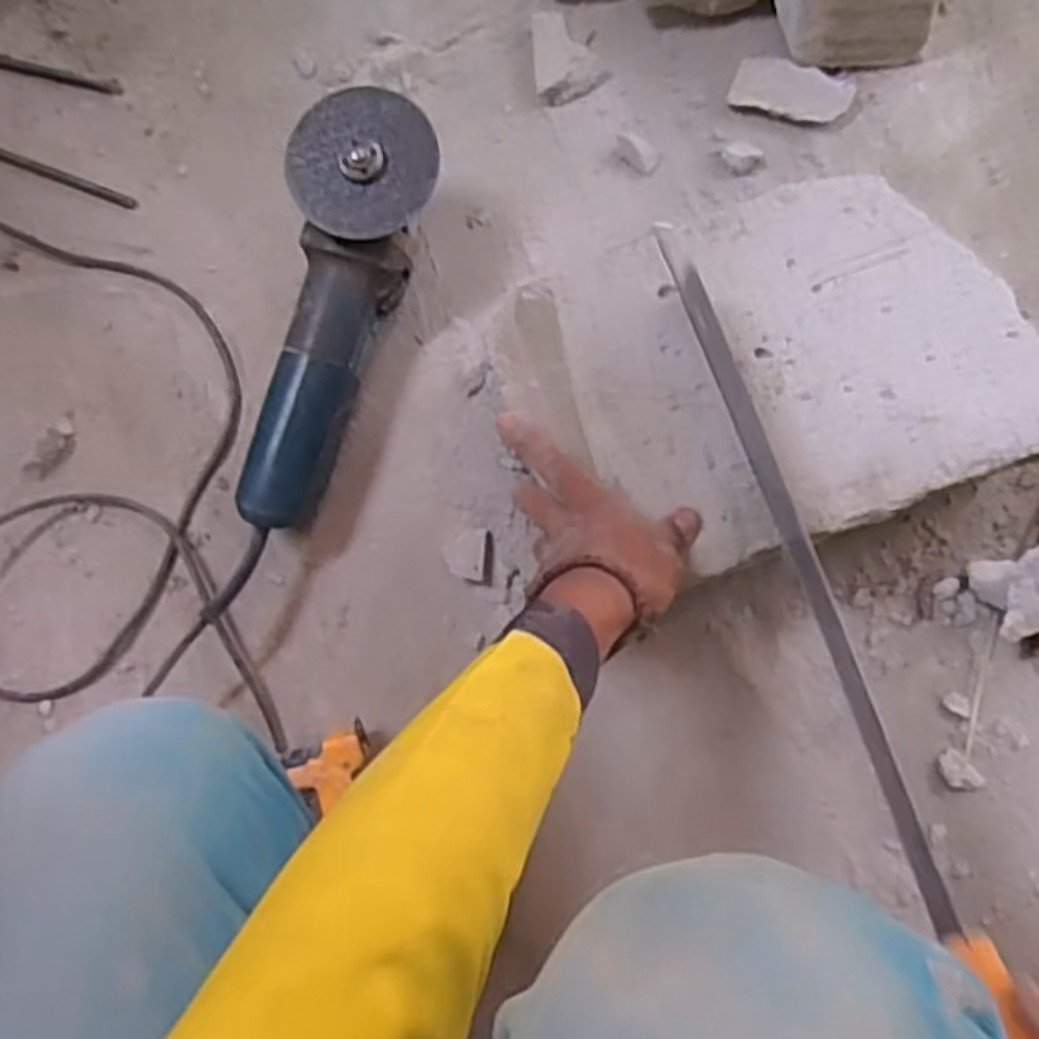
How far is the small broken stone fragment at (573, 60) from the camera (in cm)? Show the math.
Opposite edges: (557, 10), (557, 105)
Real span: about 7.0 cm
Span in pixels = 105 - 10 = 95 px
Focal length: about 890 px
Distance = focal length * real span / span in pixels = 890 * 7.0 / 95 = 65.6 cm
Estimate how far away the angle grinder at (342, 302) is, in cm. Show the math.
Opposite edges: (381, 88), (271, 530)
Real span: about 30.7 cm
Span in pixels = sqrt((381 - 271)^2 + (530 - 88)^2) = 455 px
Distance = focal length * real span / span in pixels = 890 * 30.7 / 455 = 60.1 cm
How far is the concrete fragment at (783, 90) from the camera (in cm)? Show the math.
Opposite edges: (733, 78), (852, 105)
Real span: about 8.6 cm
Span in pixels = sqrt((852 - 733)^2 + (105 - 78)^2) = 122 px
Distance = focal length * real span / span in pixels = 890 * 8.6 / 122 = 62.7 cm
